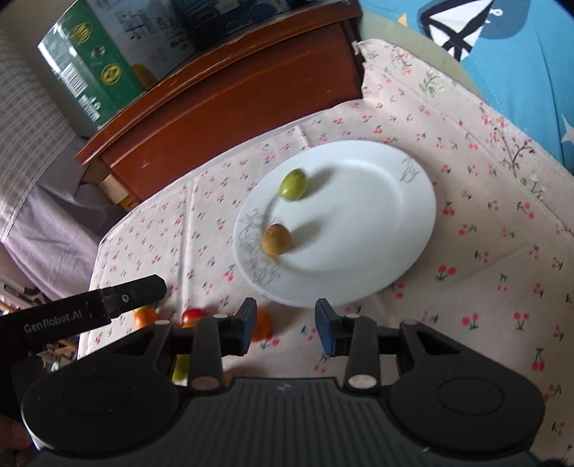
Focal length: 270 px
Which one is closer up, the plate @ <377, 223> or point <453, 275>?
Point <453, 275>.

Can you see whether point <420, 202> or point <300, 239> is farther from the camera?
Point <300, 239>.

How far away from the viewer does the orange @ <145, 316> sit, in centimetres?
Roughly 26cm.

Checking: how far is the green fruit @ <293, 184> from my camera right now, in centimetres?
Roughly 28cm.

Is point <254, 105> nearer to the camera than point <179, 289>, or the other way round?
Point <179, 289>.

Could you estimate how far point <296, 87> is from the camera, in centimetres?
Roughly 35cm.

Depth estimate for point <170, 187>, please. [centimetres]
Roughly 43cm.

